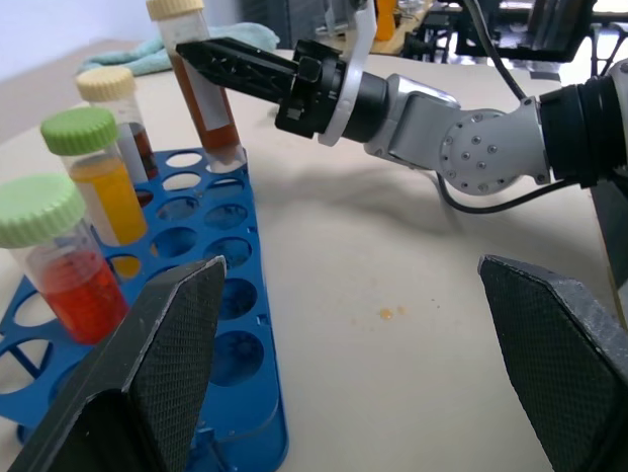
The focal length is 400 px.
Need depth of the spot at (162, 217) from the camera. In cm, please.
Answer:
About 26.8cm.
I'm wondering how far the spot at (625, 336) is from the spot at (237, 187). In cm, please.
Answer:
About 25.5cm, straight-line.
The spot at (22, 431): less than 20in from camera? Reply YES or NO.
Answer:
YES
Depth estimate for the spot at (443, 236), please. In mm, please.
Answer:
About 297mm from the camera.
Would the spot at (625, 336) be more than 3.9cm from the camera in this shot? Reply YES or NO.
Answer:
YES
